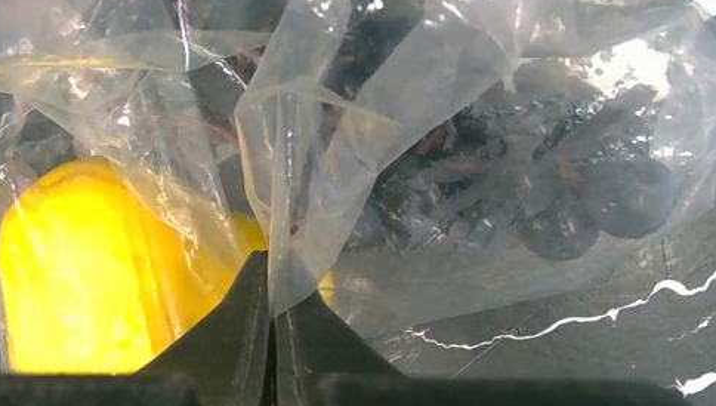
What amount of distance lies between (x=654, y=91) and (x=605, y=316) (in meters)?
0.06

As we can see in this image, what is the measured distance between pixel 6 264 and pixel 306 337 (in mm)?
98

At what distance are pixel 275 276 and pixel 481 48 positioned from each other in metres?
0.09

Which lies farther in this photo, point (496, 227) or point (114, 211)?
point (496, 227)

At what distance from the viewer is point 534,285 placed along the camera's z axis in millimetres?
192

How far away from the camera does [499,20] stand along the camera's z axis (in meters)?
0.17

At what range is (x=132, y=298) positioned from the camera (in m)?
0.15

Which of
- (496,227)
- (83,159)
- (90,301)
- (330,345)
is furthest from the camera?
(496,227)

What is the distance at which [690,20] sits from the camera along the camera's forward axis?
0.17 meters

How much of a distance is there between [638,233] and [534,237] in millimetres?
27

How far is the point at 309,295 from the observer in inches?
4.47

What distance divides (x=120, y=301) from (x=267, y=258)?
4.0cm

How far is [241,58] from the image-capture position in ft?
0.60

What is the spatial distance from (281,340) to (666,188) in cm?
13.0

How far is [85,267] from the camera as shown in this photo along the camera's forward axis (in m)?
0.15

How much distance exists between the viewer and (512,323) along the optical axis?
0.20 m

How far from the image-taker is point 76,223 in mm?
148

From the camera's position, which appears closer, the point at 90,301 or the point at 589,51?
the point at 90,301

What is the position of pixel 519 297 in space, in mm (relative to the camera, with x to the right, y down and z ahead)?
(46, 27, 194)

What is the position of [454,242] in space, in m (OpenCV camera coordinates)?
(0.027, 0.011, 0.192)

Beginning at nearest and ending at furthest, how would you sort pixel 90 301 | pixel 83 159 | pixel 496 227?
pixel 90 301 < pixel 83 159 < pixel 496 227

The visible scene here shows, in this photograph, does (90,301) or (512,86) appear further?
(512,86)

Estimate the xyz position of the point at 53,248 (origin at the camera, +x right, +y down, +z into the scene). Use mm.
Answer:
(-73, 11, 147)
